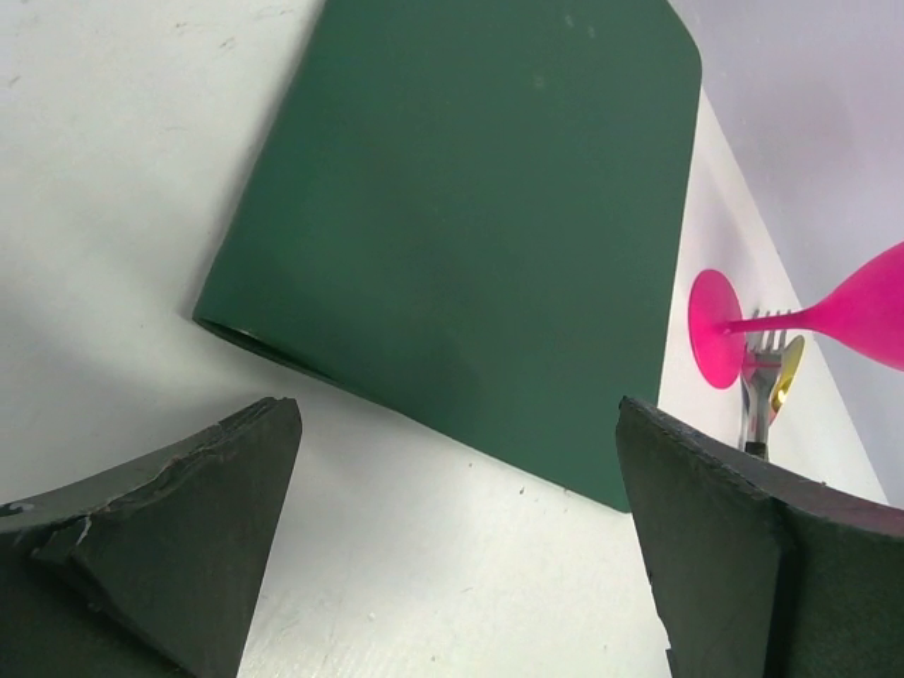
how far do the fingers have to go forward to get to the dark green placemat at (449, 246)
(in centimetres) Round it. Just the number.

7

